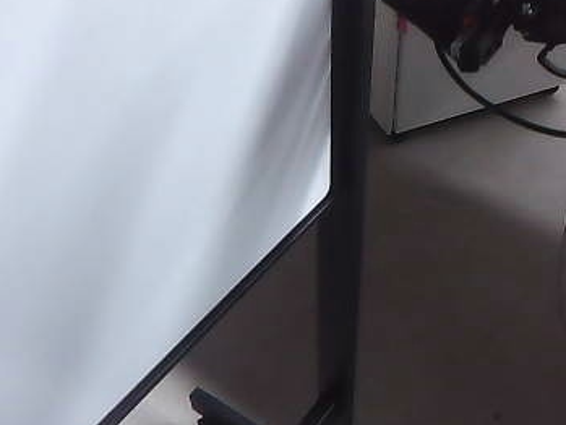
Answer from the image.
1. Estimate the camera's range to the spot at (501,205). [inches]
63.4 in
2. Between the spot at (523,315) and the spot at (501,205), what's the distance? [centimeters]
30.8 cm
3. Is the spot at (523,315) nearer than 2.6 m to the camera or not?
Yes
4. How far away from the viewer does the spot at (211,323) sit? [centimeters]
54.9 cm
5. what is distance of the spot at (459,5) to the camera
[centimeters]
47.4 cm
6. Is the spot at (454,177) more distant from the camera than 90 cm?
Yes
